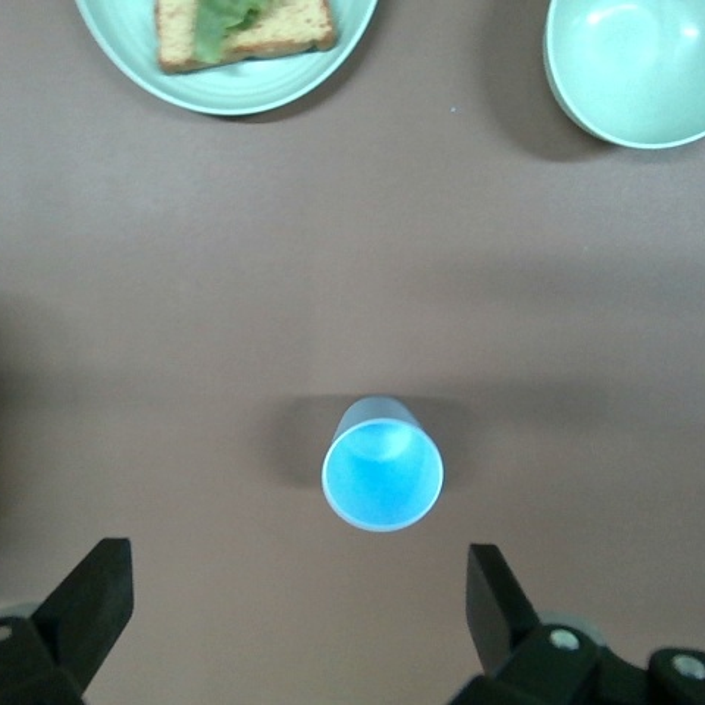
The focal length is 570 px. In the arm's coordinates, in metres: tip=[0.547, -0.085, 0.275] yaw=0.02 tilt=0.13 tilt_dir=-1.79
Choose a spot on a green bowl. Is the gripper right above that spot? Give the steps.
Green bowl: at (649, 74)
Spot straight below the gripper: (333, 363)
Offset right in the picture ≈ 0.212 m
Offset up in the picture ≈ 0.195 m
Picture right, in the arm's axes = (cos(yaw), sin(yaw)) = (cos(0.02), sin(0.02)) = (1.000, 0.020)
Picture up, in the arm's axes = (-sin(yaw), cos(yaw)) = (-0.020, 1.000)
Move = offset right * picture right + offset up * picture up = 0.212 * (1.000, 0.020) + 0.195 * (-0.020, 1.000) = (0.208, 0.199) m
Goal = tip + move = (0.547, -0.085) + (0.208, 0.199) = (0.755, 0.114) m
Length of the move = sqrt(0.208^2 + 0.199^2) = 0.288 m
Lined up (within 0.02 m)? 0.288 >= 0.02, so no
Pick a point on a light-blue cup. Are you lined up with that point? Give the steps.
Light-blue cup: at (382, 469)
Spot straight below the gripper: (333, 363)
Offset right in the picture ≈ 0.036 m
Offset up in the picture ≈ -0.082 m
Picture right, in the arm's axes = (cos(yaw), sin(yaw)) = (cos(0.02), sin(0.02)) = (1.000, 0.020)
Picture up, in the arm's axes = (-sin(yaw), cos(yaw)) = (-0.020, 1.000)
Move = offset right * picture right + offset up * picture up = 0.036 * (1.000, 0.020) + (-0.082) * (-0.020, 1.000) = (0.038, -0.081) m
Goal = tip + move = (0.547, -0.085) + (0.038, -0.081) = (0.585, -0.166) m
Length of the move = sqrt(0.038^2 + (-0.081)^2) = 0.089 m
Lined up (within 0.02 m)? 0.089 >= 0.02, so no
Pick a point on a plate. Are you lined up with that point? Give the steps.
Plate: at (248, 87)
Spot straight below the gripper: (333, 363)
Offset right in the picture ≈ -0.052 m
Offset up in the picture ≈ 0.194 m
Picture right, in the arm's axes = (cos(yaw), sin(yaw)) = (cos(0.02), sin(0.02)) = (1.000, 0.020)
Picture up, in the arm's axes = (-sin(yaw), cos(yaw)) = (-0.020, 1.000)
Move = offset right * picture right + offset up * picture up = -0.052 * (1.000, 0.020) + 0.194 * (-0.020, 1.000) = (-0.056, 0.193) m
Goal = tip + move = (0.547, -0.085) + (-0.056, 0.193) = (0.491, 0.108) m
Length of the move = sqrt((-0.056)^2 + 0.193^2) = 0.201 m
Lined up (within 0.02 m)? 0.201 >= 0.02, so no
